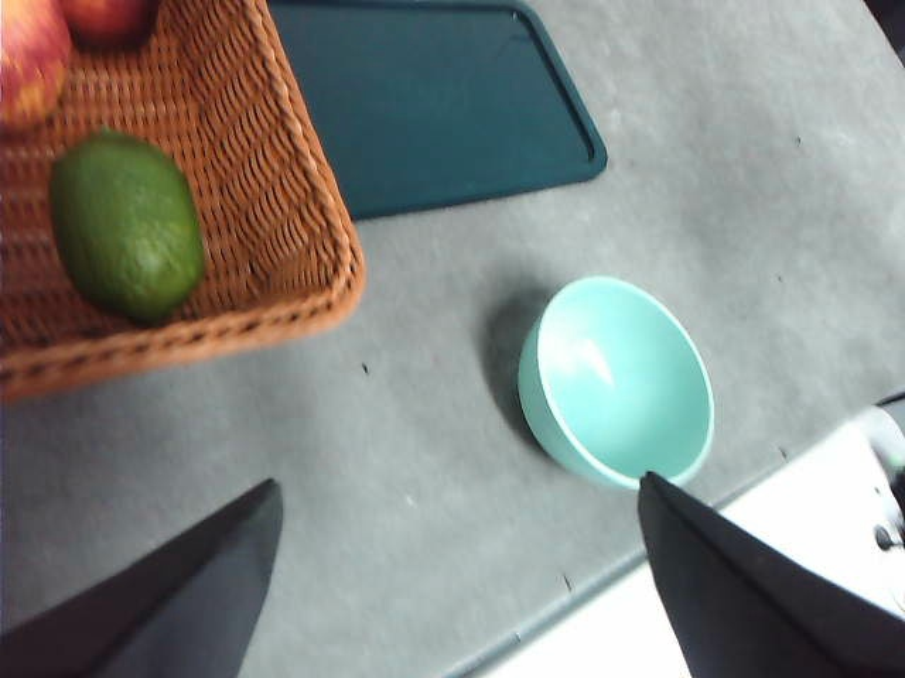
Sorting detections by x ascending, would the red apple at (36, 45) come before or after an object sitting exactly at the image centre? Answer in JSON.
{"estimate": "before"}
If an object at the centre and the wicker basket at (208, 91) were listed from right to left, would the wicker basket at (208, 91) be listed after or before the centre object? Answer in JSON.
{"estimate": "after"}
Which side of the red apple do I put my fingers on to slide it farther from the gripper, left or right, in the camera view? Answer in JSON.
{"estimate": "right"}
